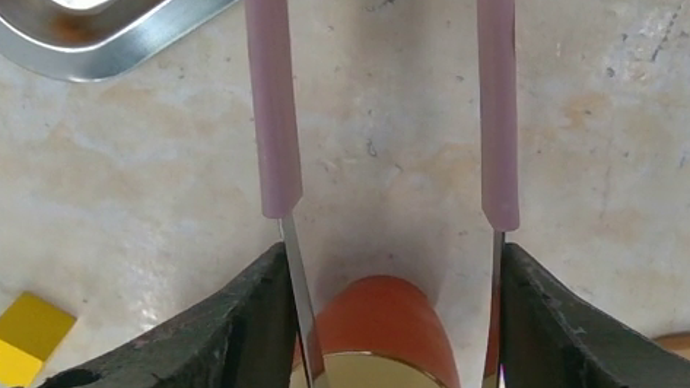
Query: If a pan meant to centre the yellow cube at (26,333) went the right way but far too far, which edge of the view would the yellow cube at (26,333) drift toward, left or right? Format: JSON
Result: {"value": "right"}
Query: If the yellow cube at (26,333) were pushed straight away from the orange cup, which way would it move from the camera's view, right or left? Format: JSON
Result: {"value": "left"}
